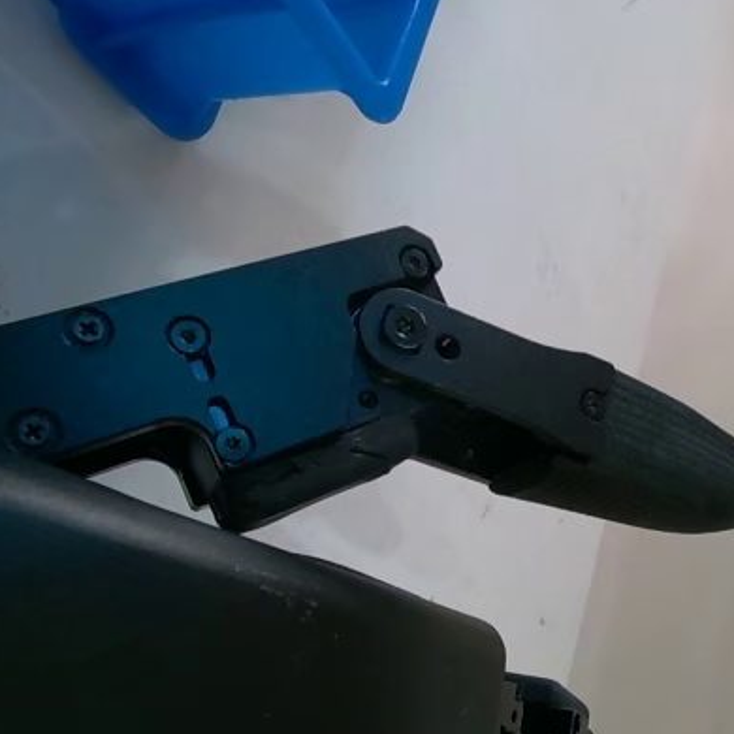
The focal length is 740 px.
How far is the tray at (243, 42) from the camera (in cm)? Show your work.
Real size ≈ 8.0 cm
Edge pixels: (89, 63), (416, 63)
Apparent size = 416 - 89 = 327 px
Depth = focal length × real size / apparent size = 740 × 8.0 / 327 = 18.1 cm
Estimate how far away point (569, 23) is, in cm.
42.5
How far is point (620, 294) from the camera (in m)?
0.55
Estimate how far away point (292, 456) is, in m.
0.08
